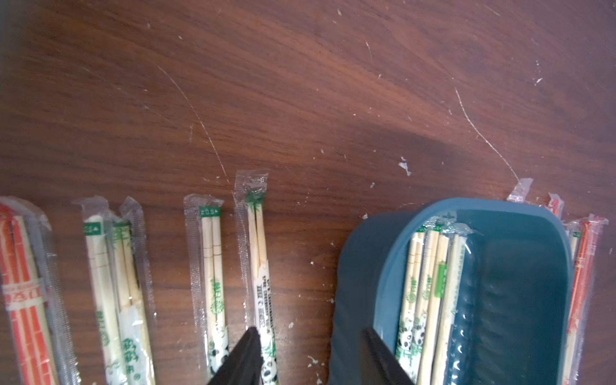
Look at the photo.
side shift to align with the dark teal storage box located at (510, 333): 165 mm to the right
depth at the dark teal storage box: 175 mm
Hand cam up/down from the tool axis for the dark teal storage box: down
